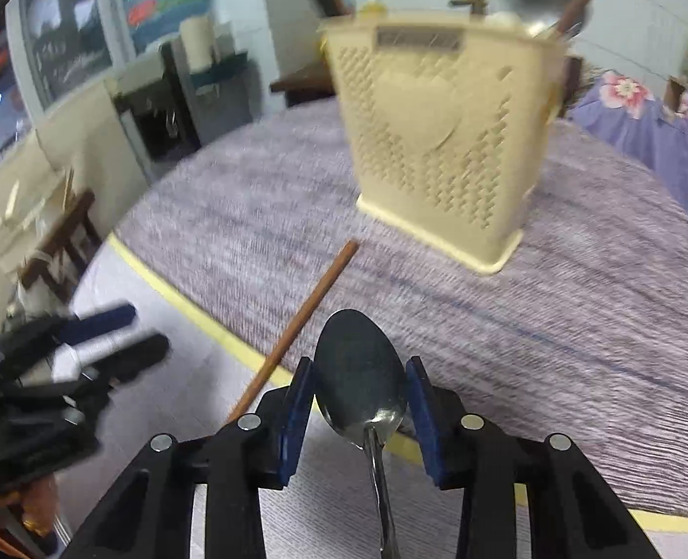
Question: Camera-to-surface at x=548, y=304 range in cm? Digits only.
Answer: 16.6

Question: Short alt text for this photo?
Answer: Gripper holding a spoon over a table

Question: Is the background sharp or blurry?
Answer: Blurry

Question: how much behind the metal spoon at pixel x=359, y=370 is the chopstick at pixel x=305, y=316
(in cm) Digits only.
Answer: 7.6

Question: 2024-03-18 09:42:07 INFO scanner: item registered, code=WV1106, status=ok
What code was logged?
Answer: The logged code is WV1106.

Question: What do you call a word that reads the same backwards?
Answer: A palindrome

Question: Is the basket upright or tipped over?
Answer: Standing upright

